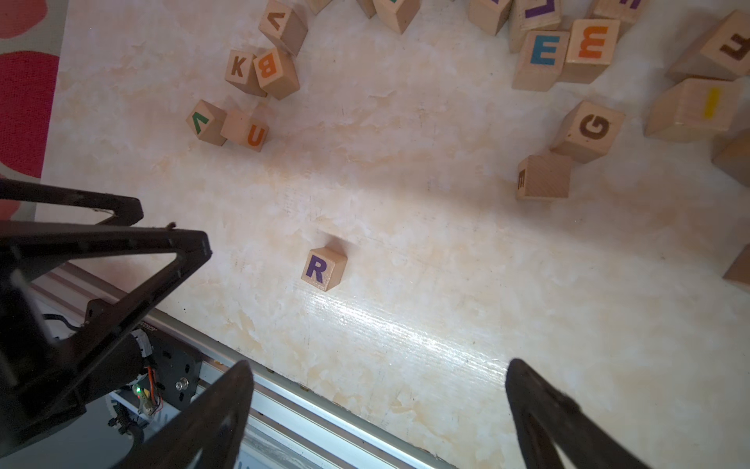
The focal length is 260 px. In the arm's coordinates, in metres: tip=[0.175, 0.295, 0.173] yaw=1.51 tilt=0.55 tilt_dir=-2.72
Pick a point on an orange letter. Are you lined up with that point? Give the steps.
Orange letter: pixel (595, 30)
Going straight down, the gripper lands at: (424, 289)
Gap right in the image ~ 0.127 m
Gap up in the image ~ 0.188 m
Image right, in the arm's axes = (cos(yaw), sin(yaw)) = (cos(1.51), sin(1.51)) = (0.061, 0.998)
Image up, in the arm's axes = (-sin(yaw), cos(yaw)) = (-0.998, 0.061)
Move = gap right * image right + gap up * image up = 0.127 * (0.061, 0.998) + 0.188 * (-0.998, 0.061) = (-0.180, 0.138) m
Goal = tip + move = (0.175, 0.295) + (-0.180, 0.138) = (-0.005, 0.433) m
Length of the move = sqrt((-0.180)**2 + 0.138**2) = 0.227 m
Lined up (within 0.02 m)? 0.227 >= 0.02, so no
